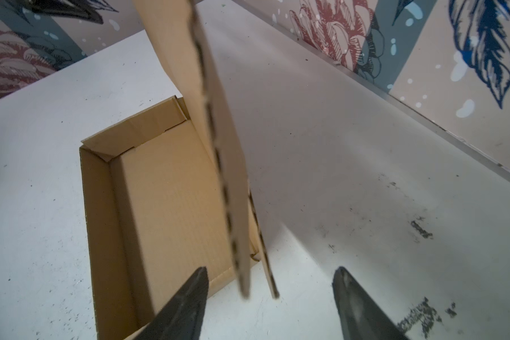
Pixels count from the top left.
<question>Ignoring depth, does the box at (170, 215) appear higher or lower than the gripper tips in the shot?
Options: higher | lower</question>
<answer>higher</answer>
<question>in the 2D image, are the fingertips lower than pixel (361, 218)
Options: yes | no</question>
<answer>yes</answer>
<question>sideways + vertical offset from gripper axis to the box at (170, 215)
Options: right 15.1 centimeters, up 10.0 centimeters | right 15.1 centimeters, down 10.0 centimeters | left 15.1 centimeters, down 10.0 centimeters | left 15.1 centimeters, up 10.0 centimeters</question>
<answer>left 15.1 centimeters, down 10.0 centimeters</answer>
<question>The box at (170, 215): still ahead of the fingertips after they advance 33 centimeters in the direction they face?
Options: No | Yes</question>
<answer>No</answer>
